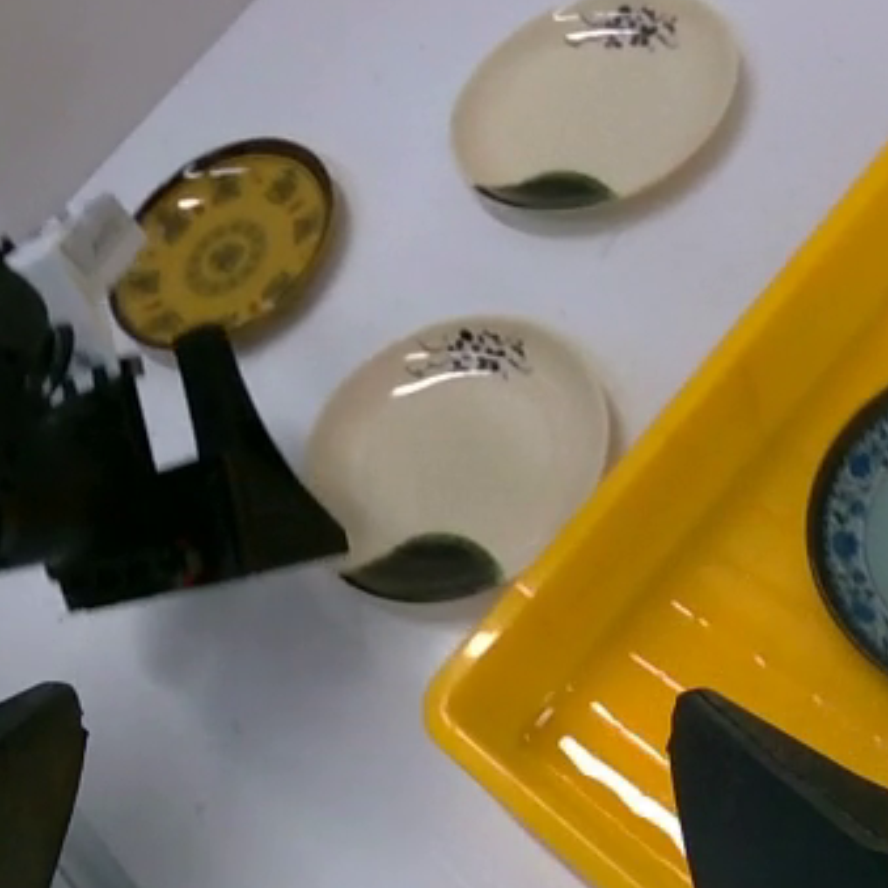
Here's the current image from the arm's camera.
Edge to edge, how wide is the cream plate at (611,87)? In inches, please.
Approx. 5.8 inches.
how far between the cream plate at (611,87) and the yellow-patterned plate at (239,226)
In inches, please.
Approx. 8.9 inches.
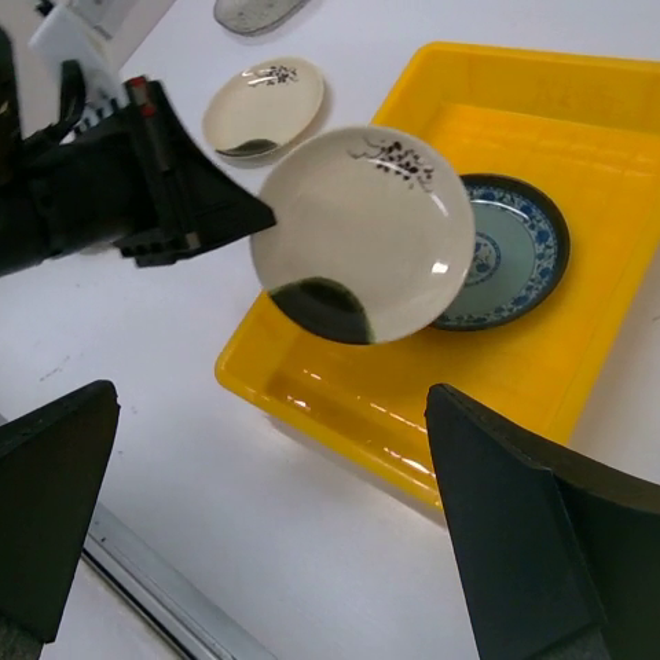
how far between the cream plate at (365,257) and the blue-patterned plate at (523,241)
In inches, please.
Approx. 5.9 inches.
